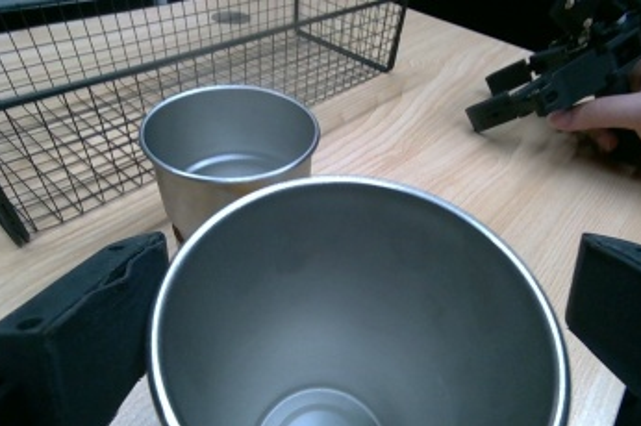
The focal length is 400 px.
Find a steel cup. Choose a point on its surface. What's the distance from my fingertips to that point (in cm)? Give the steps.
Where the fingertips would meet: at (364, 245), depth ~ 11.2 cm
Steel cup: at (352, 334), depth ~ 15.4 cm
Forward = object depth - fingertip depth = 15.4 - 11.2 = 4.2 cm
Right of the fingertips ~ 0.0 cm
Down from the fingertips ~ 3.7 cm
Straight-line distance = sqrt(forward**2 + right**2 + down**2) = sqrt(4.2**2 + 0.0**2 + 3.7**2) = 5.6 cm
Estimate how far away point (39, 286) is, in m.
0.207
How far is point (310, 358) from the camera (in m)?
0.163
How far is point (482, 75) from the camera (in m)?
0.459
